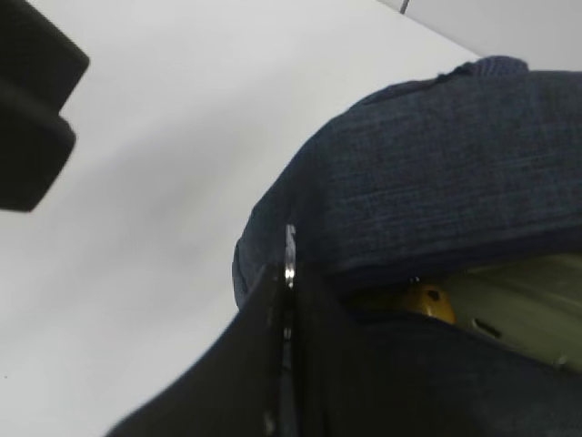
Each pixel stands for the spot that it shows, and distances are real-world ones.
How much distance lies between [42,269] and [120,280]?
5.5cm

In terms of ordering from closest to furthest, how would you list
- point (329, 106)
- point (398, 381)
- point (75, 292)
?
point (398, 381) < point (75, 292) < point (329, 106)

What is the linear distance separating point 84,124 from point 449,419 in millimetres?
417

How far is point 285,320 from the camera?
4.01 inches

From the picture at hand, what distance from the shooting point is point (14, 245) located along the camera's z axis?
32.5 cm

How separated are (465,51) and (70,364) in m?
0.513

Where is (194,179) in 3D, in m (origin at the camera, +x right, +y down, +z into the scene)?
(-0.084, -0.019, 0.379)

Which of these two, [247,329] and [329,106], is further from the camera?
[329,106]

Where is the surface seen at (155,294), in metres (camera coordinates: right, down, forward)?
(-0.096, 0.064, 0.311)

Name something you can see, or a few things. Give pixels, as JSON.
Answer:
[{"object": "pear", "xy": [420, 299]}, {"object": "lunch box", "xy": [517, 305]}]

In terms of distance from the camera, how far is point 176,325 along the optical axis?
29.8 centimetres

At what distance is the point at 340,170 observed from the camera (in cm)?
11.0

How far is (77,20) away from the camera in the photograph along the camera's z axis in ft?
1.634

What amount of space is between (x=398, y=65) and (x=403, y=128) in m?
0.435

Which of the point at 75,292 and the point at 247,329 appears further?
the point at 75,292

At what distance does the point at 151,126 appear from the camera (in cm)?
41.2

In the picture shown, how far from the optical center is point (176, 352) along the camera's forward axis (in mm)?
287

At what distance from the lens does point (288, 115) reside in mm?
439
